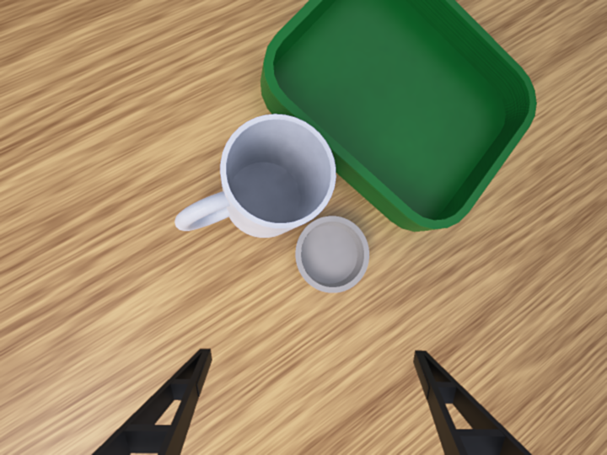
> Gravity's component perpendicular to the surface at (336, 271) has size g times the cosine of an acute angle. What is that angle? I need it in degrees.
0°
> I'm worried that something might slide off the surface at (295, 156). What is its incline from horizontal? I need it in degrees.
90°
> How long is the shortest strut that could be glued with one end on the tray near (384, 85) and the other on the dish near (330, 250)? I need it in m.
0.029m
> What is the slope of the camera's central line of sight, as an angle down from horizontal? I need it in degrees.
77°
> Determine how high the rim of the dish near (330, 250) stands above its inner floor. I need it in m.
0.011m
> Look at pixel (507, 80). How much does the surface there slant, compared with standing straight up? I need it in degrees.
0°
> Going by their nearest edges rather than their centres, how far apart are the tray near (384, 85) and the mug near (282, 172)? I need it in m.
0.028m
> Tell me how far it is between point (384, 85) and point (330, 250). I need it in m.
0.169m
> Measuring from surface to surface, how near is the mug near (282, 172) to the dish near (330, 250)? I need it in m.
0.009m
